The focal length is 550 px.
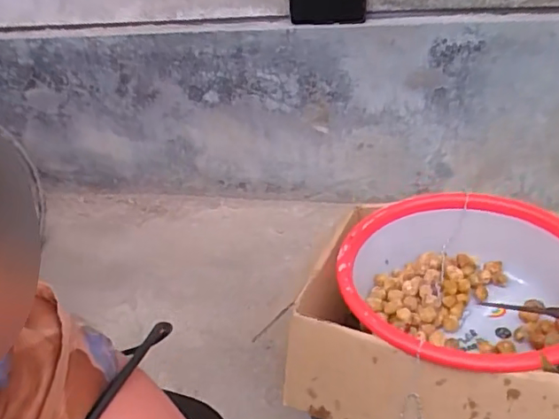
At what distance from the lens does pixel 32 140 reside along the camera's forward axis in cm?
152.5

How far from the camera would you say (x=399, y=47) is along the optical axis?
1.15m

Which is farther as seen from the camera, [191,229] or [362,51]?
[191,229]

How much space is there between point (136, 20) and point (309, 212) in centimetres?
61.3

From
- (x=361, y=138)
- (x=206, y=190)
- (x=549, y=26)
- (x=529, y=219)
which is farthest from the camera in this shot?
(x=206, y=190)

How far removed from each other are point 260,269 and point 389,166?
15.71 inches

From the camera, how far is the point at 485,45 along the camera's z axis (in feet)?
3.72

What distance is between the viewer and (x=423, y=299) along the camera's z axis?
33.50 inches

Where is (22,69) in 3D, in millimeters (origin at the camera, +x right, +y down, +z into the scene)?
(-630, -343, 1371)

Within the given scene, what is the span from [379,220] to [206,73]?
23.51 inches

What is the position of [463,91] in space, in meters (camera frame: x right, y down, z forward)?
(0.408, -0.260, 1.198)

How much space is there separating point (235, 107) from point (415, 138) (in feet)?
1.42

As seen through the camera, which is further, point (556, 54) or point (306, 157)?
point (306, 157)

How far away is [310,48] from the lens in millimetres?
1189

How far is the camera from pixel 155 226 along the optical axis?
1.46 m

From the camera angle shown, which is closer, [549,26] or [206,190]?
[549,26]

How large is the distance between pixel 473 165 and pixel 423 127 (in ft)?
0.48

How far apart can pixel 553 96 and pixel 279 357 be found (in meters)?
0.81

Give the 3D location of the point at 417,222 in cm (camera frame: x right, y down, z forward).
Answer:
(23.4, 2.3, 91.6)

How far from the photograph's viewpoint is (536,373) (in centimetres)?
61.5

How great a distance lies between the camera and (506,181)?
50.18 inches

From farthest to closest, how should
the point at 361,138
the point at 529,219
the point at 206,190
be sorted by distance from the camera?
the point at 206,190 → the point at 361,138 → the point at 529,219

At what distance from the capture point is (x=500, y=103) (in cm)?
123.1
